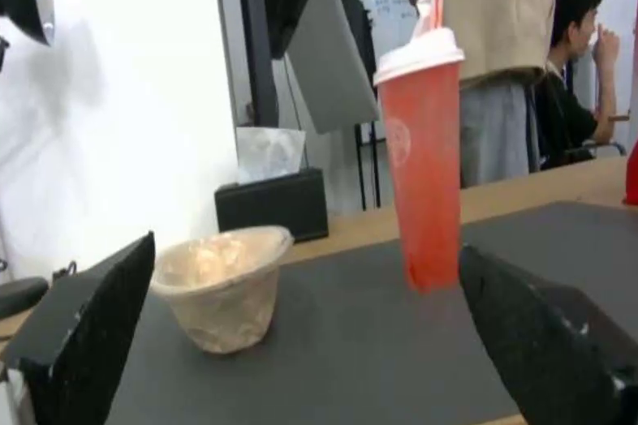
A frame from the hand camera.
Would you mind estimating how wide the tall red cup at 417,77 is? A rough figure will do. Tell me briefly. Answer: 67 millimeters, roughly.
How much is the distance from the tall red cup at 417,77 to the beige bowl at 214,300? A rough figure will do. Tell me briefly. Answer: Estimated: 241 millimeters.
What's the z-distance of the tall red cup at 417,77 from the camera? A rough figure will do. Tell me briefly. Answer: The camera is 365 millimeters from the tall red cup at 417,77.
